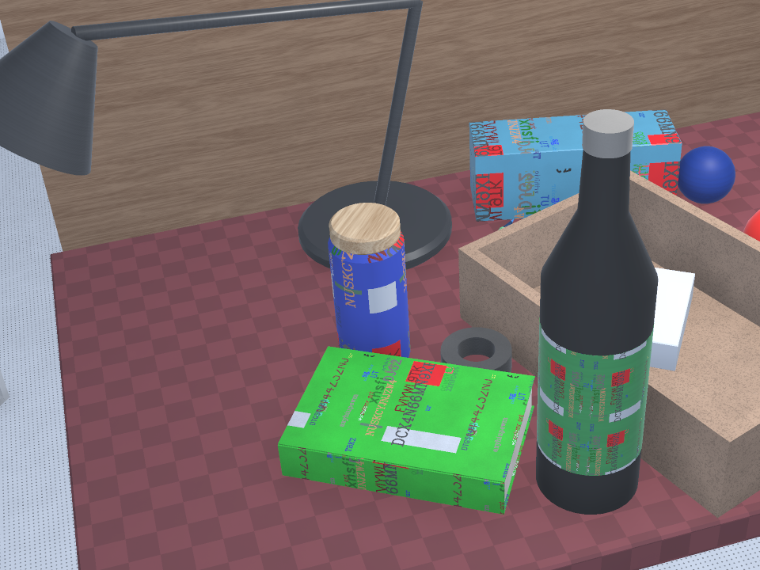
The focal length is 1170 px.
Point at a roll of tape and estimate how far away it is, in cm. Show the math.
Position in the image: (477, 345)
Edge pixels: (442, 342), (510, 352)
Size in pixels = √((510 - 442)² + (352 - 342)²) = 69 px
True size ≈ 5.8 cm
Distance from the camera = focal length · true size / size in pixels = 1170 · 5.8 / 69 = 98.3 cm
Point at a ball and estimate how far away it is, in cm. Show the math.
Position in the image: (706, 175)
Edge pixels: (678, 175), (735, 175)
Size in pixels = 735 - 678 = 57 px
True size ≈ 5.3 cm
Distance from the camera = focal length · true size / size in pixels = 1170 · 5.3 / 57 = 108.8 cm
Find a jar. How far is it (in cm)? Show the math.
Position in the image: (370, 279)
Edge pixels: (363, 202), (372, 351)
Size in pixels = √((372 - 363)² + (351 - 202)²) = 149 px
True size ≈ 12.3 cm
Distance from the camera = focal length · true size / size in pixels = 1170 · 12.3 / 149 = 96.6 cm
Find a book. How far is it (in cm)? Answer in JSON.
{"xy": [410, 428], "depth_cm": 88.3}
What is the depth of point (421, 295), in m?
1.071
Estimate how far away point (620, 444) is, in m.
0.809
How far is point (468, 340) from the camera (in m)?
0.989
